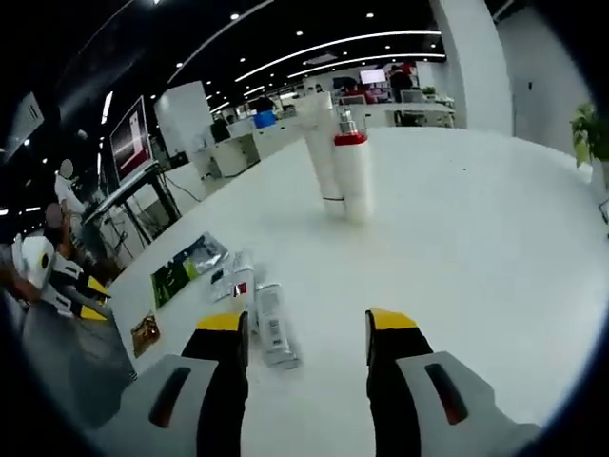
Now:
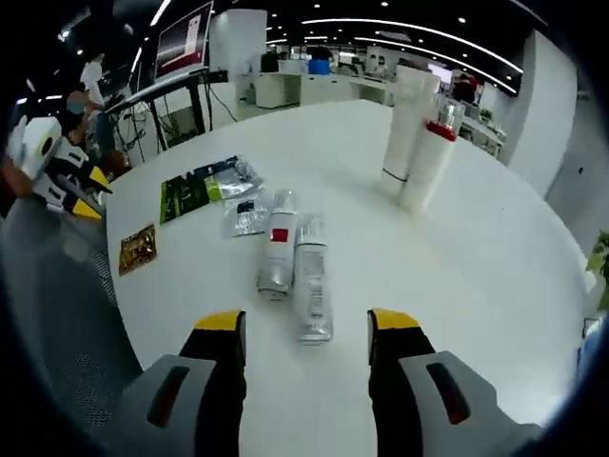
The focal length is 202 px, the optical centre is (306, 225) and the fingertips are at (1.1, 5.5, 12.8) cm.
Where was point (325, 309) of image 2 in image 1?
[285, 335]
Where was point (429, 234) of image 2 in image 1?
[385, 234]
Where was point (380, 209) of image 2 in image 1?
[333, 233]
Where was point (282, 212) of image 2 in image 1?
[241, 270]
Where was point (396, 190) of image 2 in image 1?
[342, 210]
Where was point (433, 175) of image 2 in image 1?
[362, 182]
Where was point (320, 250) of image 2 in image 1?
[273, 290]
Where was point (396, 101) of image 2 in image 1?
[305, 133]
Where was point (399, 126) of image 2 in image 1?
[315, 154]
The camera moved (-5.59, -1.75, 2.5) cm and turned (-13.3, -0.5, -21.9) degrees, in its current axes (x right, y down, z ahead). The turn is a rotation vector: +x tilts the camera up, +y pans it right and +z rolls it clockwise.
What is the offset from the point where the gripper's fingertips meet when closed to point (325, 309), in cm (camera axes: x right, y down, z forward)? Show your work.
Same point in image 1: (285, 335)
Lens distortion: too large to triangulate
Estimated depth ≈ 13.6 cm
Right of the camera ≈ 1.4 cm
Down from the camera ≈ 6.1 cm
Offset = (right, down, depth) − fingertips = (1.4, 6.1, 13.6) − (1.1, 5.5, 12.8) = (0.3, 0.6, 0.8) cm
Between the fingers? maybe
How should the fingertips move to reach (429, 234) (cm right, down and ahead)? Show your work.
Same point in image 1: (385, 234)
Lens distortion: too large to triangulate
Estimated depth ≈ 23.6 cm
Right of the camera ≈ 16.7 cm
Down from the camera ≈ 1.3 cm
Offset = (right, down, depth) − fingertips = (16.7, 1.3, 23.6) − (1.1, 5.5, 12.8) = (15.6, -4.2, 10.8) cm
Between the fingers? no
